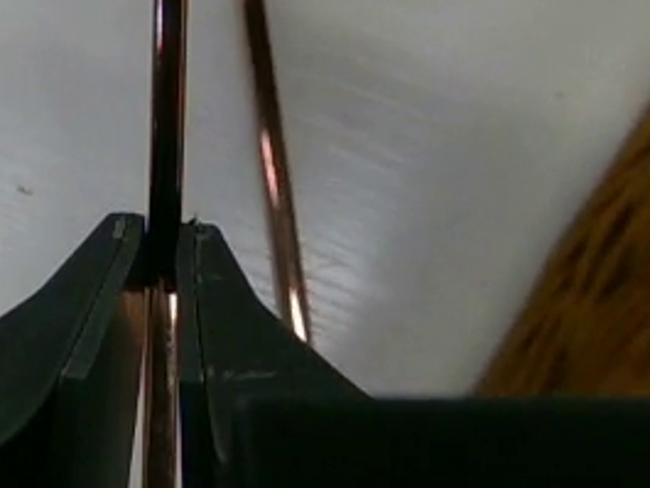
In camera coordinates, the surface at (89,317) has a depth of 101 millimetres.
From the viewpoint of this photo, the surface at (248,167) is 216 millimetres away.
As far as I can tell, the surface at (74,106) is 200 millimetres from the camera.
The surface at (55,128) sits 201 millimetres from the camera.
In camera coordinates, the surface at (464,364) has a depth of 254 millimetres.
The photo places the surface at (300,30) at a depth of 204 millimetres.
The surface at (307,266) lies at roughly 231 millimetres from the camera.
